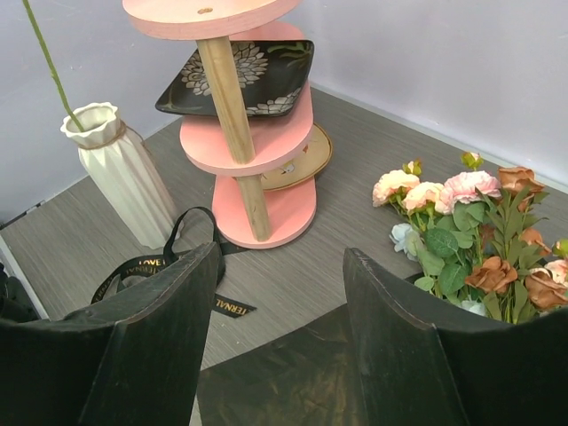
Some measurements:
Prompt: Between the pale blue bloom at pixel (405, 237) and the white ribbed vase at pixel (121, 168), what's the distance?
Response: Around 40.6 cm

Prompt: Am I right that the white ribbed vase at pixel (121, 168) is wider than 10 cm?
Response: No

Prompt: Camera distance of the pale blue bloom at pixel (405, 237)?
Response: Around 51.0 cm

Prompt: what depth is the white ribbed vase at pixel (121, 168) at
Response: Around 45.1 cm

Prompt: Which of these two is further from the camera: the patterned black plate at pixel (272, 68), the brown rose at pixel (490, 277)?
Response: The patterned black plate

